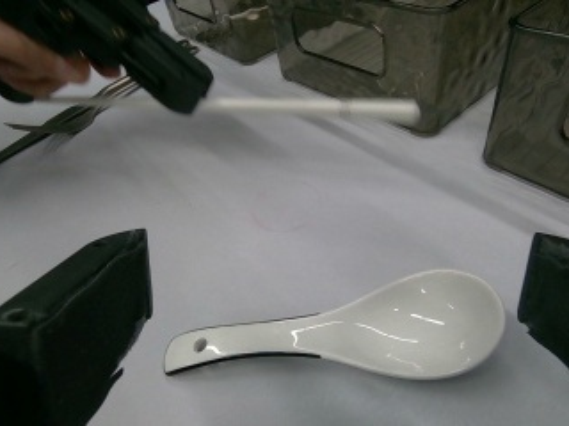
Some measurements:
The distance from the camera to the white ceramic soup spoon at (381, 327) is 6 in.
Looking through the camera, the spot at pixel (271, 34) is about 14 in away.
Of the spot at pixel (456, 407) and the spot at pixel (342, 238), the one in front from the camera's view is the spot at pixel (456, 407).
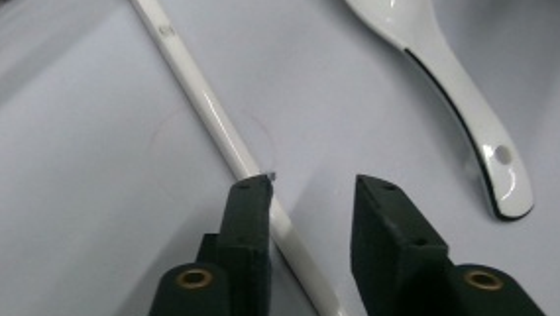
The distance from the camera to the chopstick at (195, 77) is 6 in.
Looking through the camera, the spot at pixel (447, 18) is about 7 in away.
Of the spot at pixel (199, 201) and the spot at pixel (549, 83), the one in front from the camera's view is the spot at pixel (199, 201).
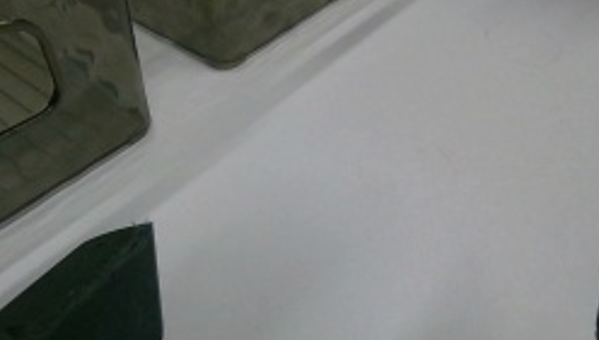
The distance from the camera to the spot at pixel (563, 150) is 9 in.
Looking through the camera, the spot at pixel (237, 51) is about 10 in away.
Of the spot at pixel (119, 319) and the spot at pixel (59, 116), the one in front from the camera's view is the spot at pixel (119, 319).
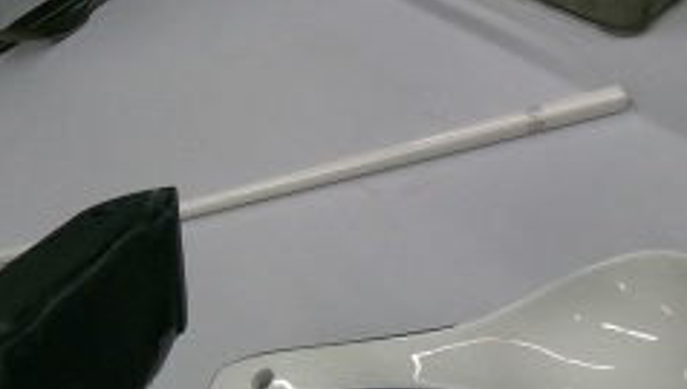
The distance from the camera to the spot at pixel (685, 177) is 7 in.
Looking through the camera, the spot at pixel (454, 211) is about 8 in away.
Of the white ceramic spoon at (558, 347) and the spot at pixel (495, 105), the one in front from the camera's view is the white ceramic spoon at (558, 347).
